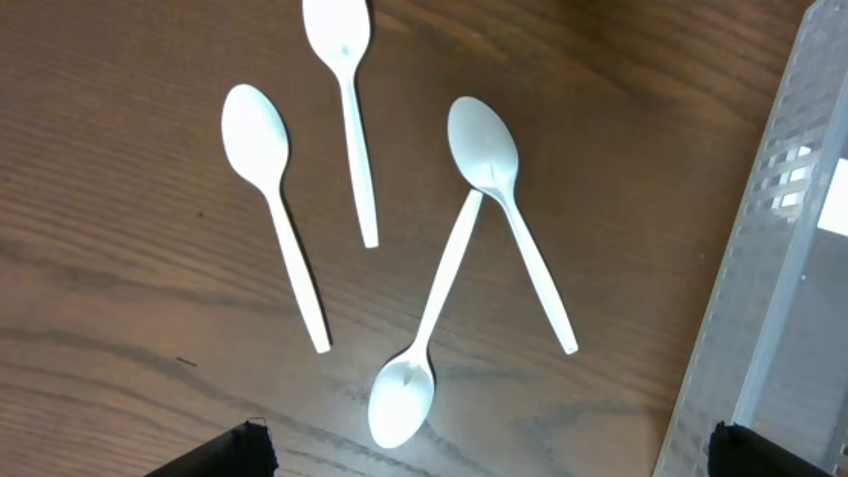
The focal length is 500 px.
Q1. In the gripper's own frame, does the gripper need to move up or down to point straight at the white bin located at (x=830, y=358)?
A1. You'd move down.

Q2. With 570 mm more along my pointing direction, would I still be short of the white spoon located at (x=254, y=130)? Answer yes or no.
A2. no

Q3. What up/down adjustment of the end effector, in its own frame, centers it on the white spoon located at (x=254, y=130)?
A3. Shift 2.0 cm up.

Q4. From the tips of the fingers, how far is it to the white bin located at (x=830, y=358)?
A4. Close to 30.6 cm.

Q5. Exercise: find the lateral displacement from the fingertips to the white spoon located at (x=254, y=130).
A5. Just about 13.8 cm left.

